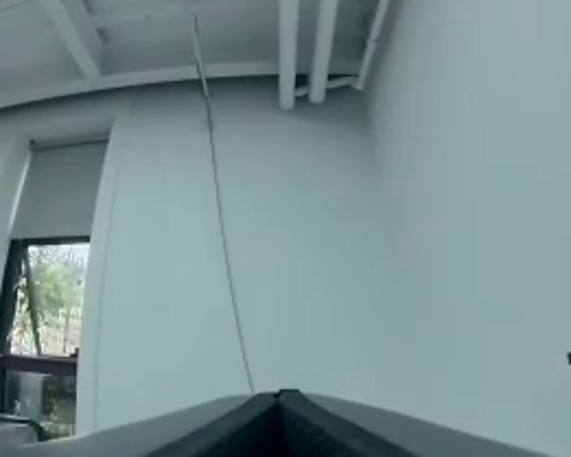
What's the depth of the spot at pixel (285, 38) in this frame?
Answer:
It's roughly 1419 millimetres from the lens.
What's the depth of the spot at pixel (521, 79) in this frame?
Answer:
It's roughly 651 millimetres from the lens.
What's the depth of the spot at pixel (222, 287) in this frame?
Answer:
It's roughly 1498 millimetres from the lens.
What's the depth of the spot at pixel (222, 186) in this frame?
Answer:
It's roughly 1691 millimetres from the lens.
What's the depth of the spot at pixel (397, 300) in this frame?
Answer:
It's roughly 1469 millimetres from the lens.
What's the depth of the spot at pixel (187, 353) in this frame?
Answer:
It's roughly 1387 millimetres from the lens.
